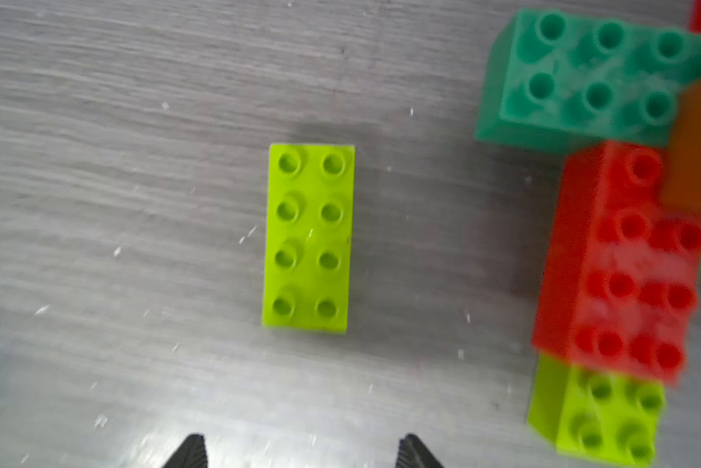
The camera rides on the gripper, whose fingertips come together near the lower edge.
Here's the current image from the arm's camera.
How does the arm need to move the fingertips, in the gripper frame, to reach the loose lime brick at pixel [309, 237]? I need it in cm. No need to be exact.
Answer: Left: 0 centimetres, up: 4 centimetres, forward: 5 centimetres
